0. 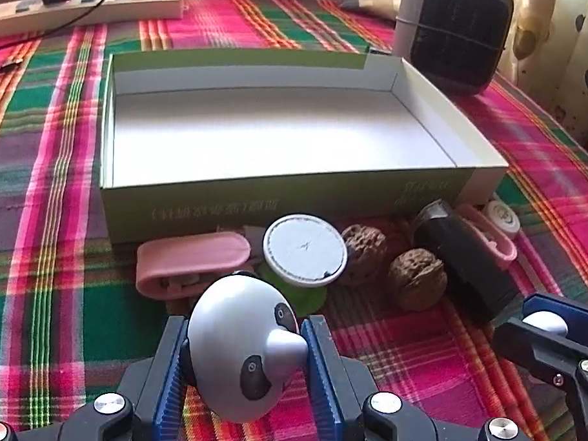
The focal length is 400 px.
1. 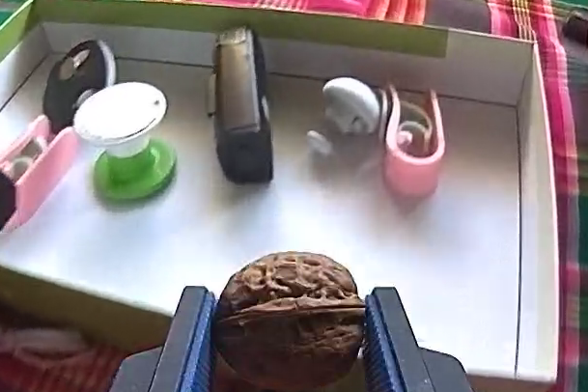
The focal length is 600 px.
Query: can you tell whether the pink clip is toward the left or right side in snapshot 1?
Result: right
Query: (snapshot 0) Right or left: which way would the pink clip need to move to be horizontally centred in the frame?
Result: right
